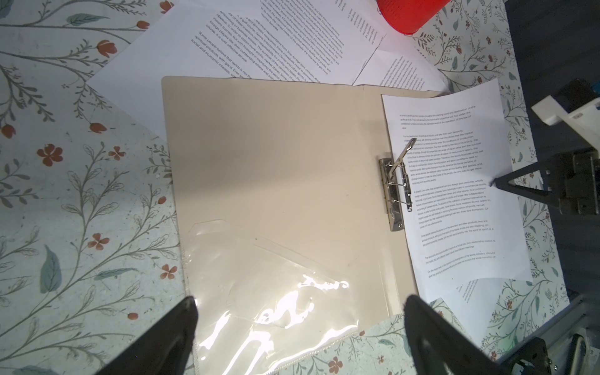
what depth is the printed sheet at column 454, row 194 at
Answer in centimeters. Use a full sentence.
From the viewpoint of this photo, the printed sheet at column 454, row 194 is 36.3 cm away.
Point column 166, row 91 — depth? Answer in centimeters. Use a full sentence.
The z-distance from the camera to point column 166, row 91 is 21.7 cm.
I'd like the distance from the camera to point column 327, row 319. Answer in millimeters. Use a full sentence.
Point column 327, row 319 appears at a camera distance of 253 mm.
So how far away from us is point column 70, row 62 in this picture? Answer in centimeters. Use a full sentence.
The distance between the lens and point column 70, row 62 is 19.1 cm.
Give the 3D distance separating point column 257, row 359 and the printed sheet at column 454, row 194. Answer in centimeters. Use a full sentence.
The distance separating point column 257, row 359 and the printed sheet at column 454, row 194 is roughly 37.7 cm.
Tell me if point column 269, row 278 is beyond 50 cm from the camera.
No.
